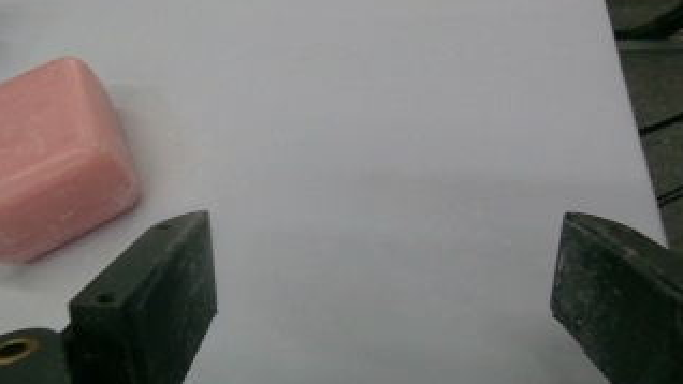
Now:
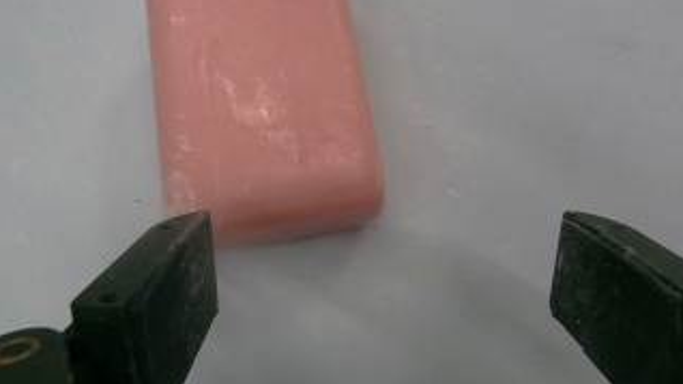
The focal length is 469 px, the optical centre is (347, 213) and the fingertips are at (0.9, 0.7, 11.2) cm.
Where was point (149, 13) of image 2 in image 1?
out of view
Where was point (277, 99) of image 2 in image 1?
[31, 130]
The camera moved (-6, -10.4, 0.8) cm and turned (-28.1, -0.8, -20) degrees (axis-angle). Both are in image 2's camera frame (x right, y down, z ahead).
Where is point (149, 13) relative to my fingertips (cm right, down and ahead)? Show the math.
Match in image 1: out of view, so can't triangulate
Depth by eye ≈ 11.9 cm
Right of the camera = (x - centre x) · depth / focal length = (149 - 347) · 11.9 / 469 = -5.0 cm
Down from the camera = (y - centre y) · depth / focal length = (13 - 213) · 11.9 / 469 = -5.1 cm
Offset = (right, down, depth) - fingertips = (-5.0, -5.1, 11.9) - (0.9, 0.7, 11.2) = (-5.9, -5.8, 0.7) cm
Between the fingers? no
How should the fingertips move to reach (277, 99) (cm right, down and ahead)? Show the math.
Match in image 1: (31, 130)
Lens distortion: small
Corrected for the turn = (31, 130) rotated by (28.1, 0.8, 20) degrees = (48, -302)
Disparity in y = -302 - 99 = -401 px
Pixels from centre = -302 - 213 = -515 px
Depth = (focal length · move down - pixels from centre · move ahead) / disparity = (469 · (-10.4) - (-515) · 0.8) / (-401) = (-4877.6 - (-412)) / (-401) = -4465.6 / (-401) = 11.1 cm
Right of the camera = (x - centre x) · depth / focal length = (277 - 347) · 11.1 / 469 = -1.7 cm
Down from the camera = (y - centre y) · depth / focal length = (99 - 213) · 11.1 / 469 = -2.7 cm
Offset = (right, down, depth) - fingertips = (-1.7, -2.7, 11.1) - (0.9, 0.7, 11.2) = (-2.6, -3.4, -0.1) cm
Between the fingers? no
